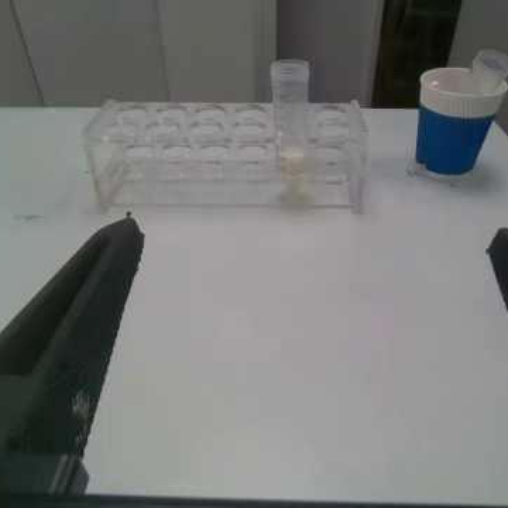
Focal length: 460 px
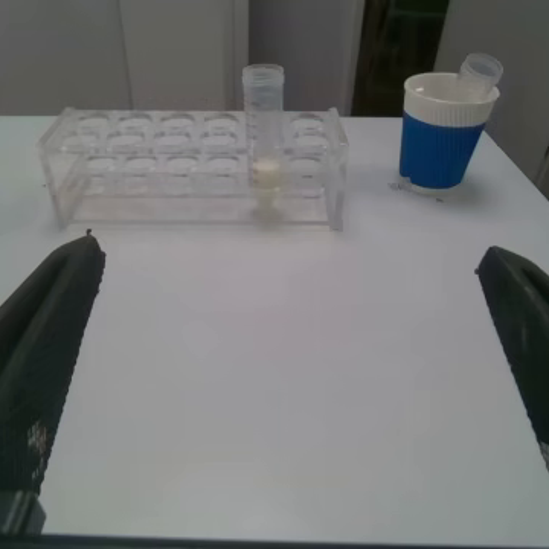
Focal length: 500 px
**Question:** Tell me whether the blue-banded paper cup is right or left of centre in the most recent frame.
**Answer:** right

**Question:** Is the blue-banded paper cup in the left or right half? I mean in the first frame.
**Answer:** right

